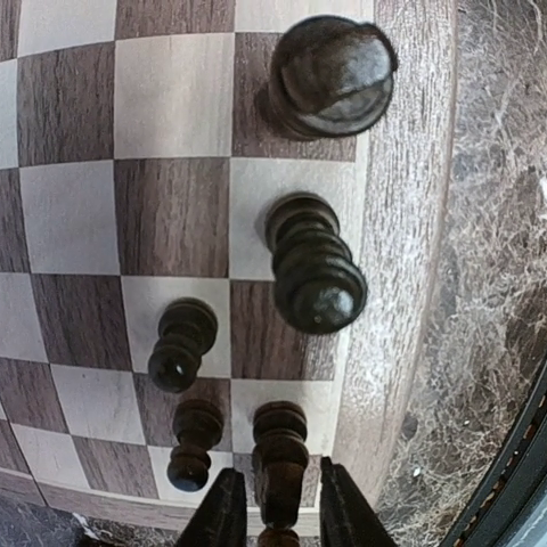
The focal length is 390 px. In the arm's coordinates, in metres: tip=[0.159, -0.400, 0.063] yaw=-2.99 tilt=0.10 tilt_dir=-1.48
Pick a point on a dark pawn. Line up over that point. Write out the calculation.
Dark pawn: at (188, 324)
Going straight down, the gripper lands at: (283, 481)
Gap right in the image: about -0.022 m
Gap up in the image: about 0.040 m
Image right, in the arm's axes = (cos(yaw), sin(yaw)) = (cos(-2.99), sin(-2.99)) = (-0.989, -0.151)
Image up, in the arm's axes = (-sin(yaw), cos(yaw)) = (0.151, -0.989)
Move = gap right * image right + gap up * image up = -0.022 * (-0.989, -0.151) + 0.040 * (0.151, -0.989) = (0.028, -0.036) m
Target = tip + move = (0.159, -0.400) + (0.028, -0.036) = (0.187, -0.436) m
Length of the move = sqrt(0.028^2 + (-0.036)^2) = 0.046 m
Already lined up (within 0.02 m)? 0.046 >= 0.02, so no
